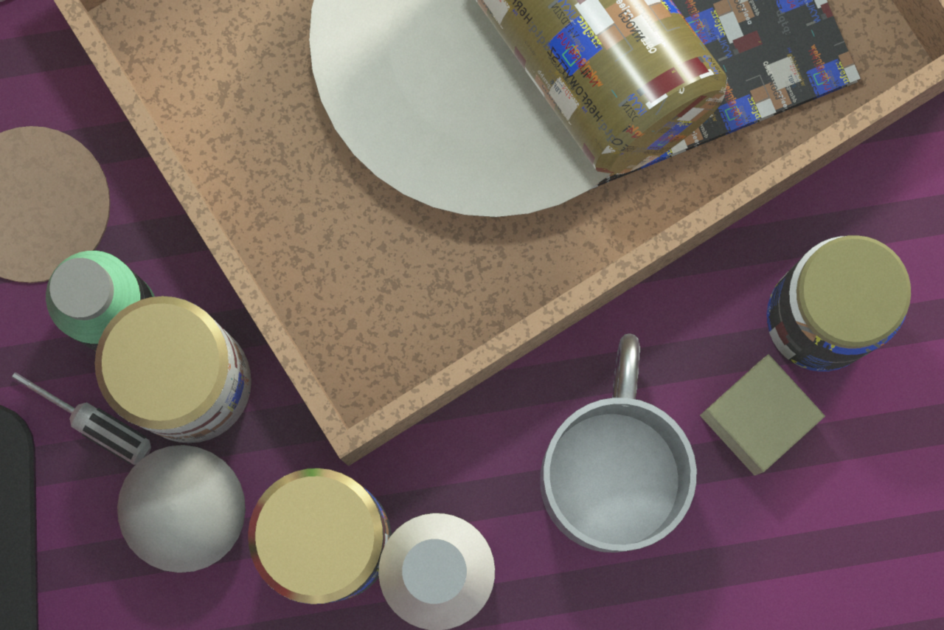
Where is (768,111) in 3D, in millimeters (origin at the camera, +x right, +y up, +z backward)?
(161, 111, -1274)

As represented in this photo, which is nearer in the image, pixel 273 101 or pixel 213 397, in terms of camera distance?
pixel 213 397

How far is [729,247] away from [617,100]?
14.2 cm

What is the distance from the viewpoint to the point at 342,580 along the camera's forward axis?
3.734 feet

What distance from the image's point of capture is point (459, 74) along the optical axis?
1271 millimetres

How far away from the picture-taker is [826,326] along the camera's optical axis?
115.2cm

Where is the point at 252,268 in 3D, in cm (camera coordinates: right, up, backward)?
(-12.0, 2.5, -127.6)

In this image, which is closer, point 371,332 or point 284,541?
point 284,541

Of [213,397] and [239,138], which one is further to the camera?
[239,138]

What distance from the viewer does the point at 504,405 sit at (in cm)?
127.0

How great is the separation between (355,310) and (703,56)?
9.34 inches

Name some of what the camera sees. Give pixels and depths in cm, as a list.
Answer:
- cube [762,415]: 122.4 cm
- screwdriver [100,427]: 125.3 cm

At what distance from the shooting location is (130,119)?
47.72 inches

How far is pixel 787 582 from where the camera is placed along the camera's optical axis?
1258mm

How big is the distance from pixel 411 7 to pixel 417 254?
13.5cm

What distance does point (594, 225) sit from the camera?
1.278 metres

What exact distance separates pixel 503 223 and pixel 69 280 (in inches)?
9.73

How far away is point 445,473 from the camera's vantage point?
126.6cm
